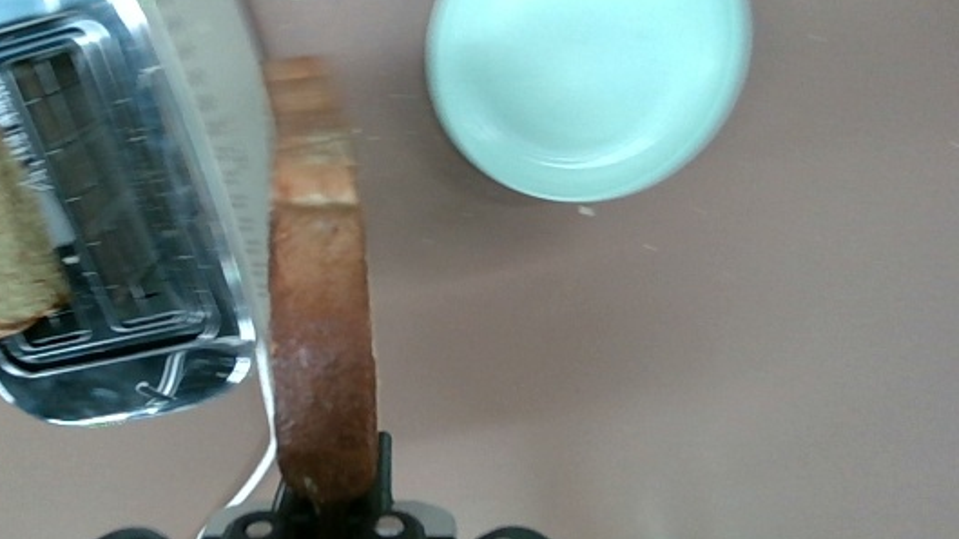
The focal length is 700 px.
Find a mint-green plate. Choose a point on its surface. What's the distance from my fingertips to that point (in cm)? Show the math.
Where the fingertips would meet: at (340, 471), depth ≈ 16.4 cm
Mint-green plate: at (590, 33), depth ≈ 46.1 cm
Forward = object depth - fingertip depth = 46.1 - 16.4 = 29.7 cm
Right of the fingertips ≈ 14.5 cm
Down from the fingertips ≈ -17.5 cm
Total distance = sqrt(forward^2 + right^2 + down^2) = sqrt(29.7^2 + 14.5^2 + (-17.5)^2) = 37.4 cm
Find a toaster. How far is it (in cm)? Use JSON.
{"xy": [102, 42], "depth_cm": 29.9}
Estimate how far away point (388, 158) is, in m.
0.50
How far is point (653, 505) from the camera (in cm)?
61.1
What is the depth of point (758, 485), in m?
0.60
